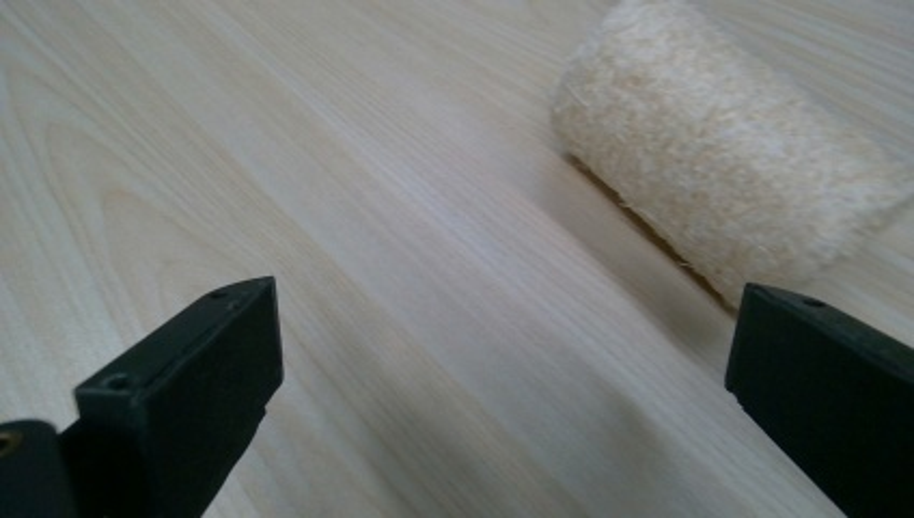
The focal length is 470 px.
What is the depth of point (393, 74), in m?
0.178
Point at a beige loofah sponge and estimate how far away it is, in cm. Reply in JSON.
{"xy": [753, 180], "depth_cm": 10.2}
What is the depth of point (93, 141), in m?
0.164
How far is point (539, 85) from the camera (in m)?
0.174
